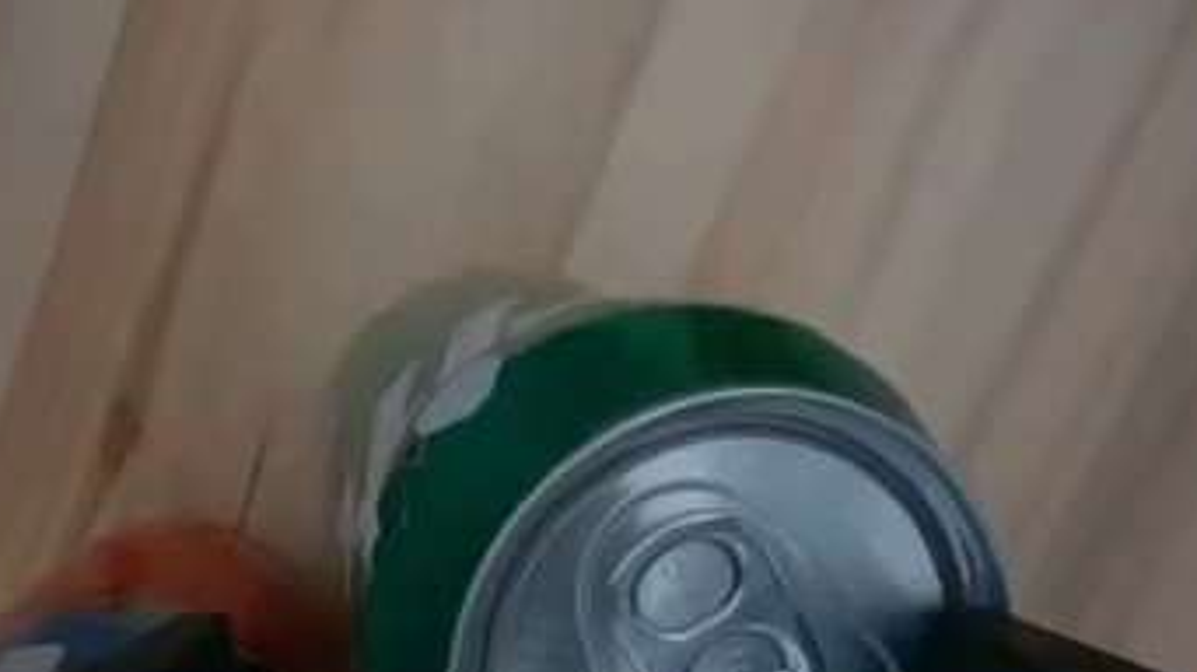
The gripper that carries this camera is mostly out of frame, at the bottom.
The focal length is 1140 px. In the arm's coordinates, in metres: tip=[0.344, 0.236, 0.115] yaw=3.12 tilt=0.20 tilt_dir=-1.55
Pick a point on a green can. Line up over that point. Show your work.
Green can: at (691, 617)
Where the gripper would land: (575, 666)
Error right in the image ≈ 0.009 m
Error up in the image ≈ 0.008 m
Image right, in the arm's axes = (cos(yaw), sin(yaw)) = (cos(3.12), sin(3.12)) = (-1.000, 0.022)
Image up, in the arm's axes = (-sin(yaw), cos(yaw)) = (-0.022, -1.000)
Move = error right · image right + error up · image up = 0.009 · (-1.000, 0.022) + 0.008 · (-0.022, -1.000) = (-0.009, -0.008) m
New position = tip + move = (0.344, 0.236) + (-0.009, -0.008) = (0.335, 0.228) m
Distance to move = √((-0.009)² + (-0.008)²) = 0.012 m
Lined up before the move (within 0.02 m)? 0.012 < 0.02, so yes
